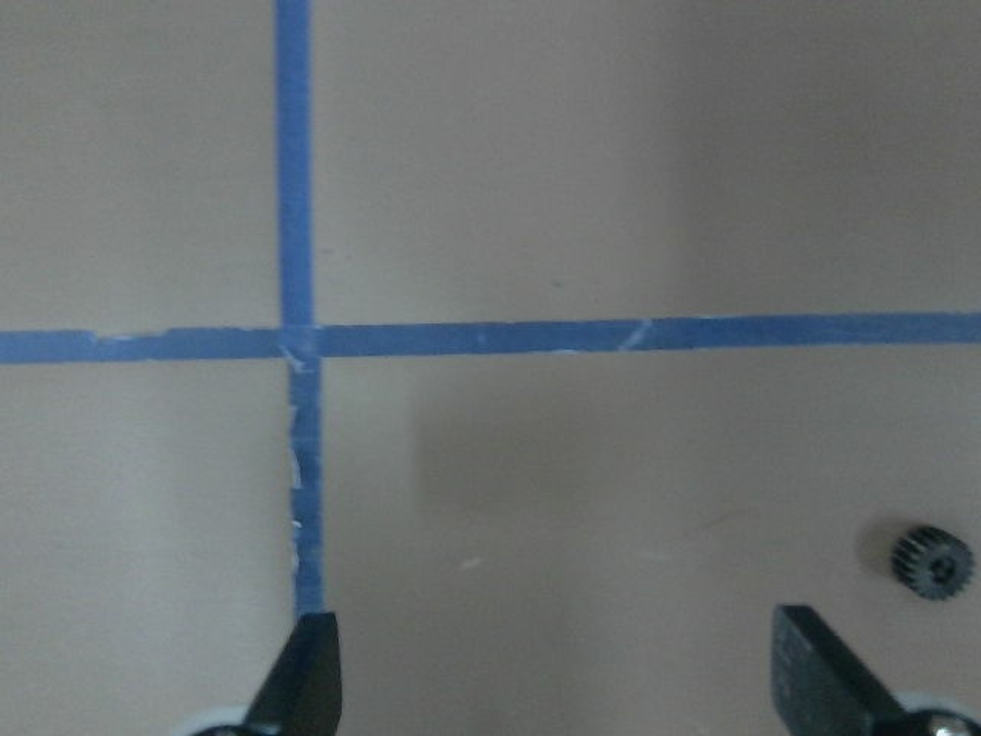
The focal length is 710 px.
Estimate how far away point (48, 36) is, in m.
0.20
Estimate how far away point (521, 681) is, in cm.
23.4
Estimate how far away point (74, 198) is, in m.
0.21
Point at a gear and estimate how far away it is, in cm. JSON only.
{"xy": [931, 560], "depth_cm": 22.3}
